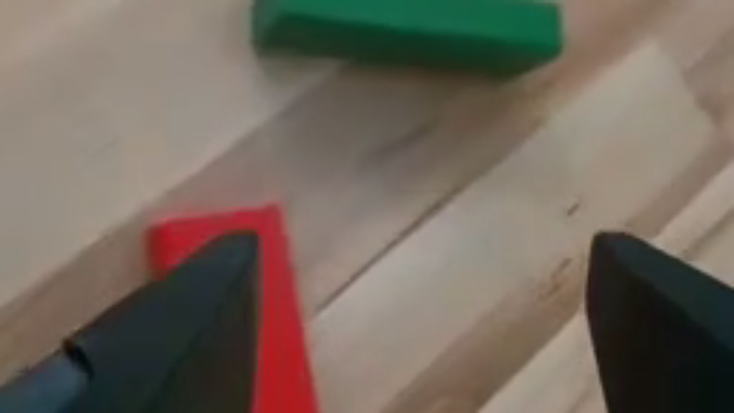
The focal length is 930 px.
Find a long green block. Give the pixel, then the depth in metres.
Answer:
(408, 21), 0.212 metres

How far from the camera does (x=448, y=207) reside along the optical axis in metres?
0.235

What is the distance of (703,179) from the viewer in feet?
0.869

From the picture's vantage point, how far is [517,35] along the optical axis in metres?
0.222

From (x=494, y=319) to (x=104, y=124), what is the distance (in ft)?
0.345

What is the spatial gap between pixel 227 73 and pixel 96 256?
0.052 m

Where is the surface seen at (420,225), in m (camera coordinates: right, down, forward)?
(0.013, 0.004, 0.231)

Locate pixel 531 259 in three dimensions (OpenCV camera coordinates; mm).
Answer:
(42, 13, 241)

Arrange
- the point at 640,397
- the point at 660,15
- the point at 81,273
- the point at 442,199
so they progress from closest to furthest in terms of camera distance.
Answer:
the point at 640,397 → the point at 81,273 → the point at 442,199 → the point at 660,15

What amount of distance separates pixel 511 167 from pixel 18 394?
187 mm

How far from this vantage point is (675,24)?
0.270 metres

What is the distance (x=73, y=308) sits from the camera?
200 mm

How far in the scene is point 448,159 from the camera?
237mm

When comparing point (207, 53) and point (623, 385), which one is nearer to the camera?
point (623, 385)

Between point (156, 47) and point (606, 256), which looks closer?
point (606, 256)

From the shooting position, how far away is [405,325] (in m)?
0.226

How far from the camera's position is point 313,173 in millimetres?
223

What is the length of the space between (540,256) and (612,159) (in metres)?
0.036
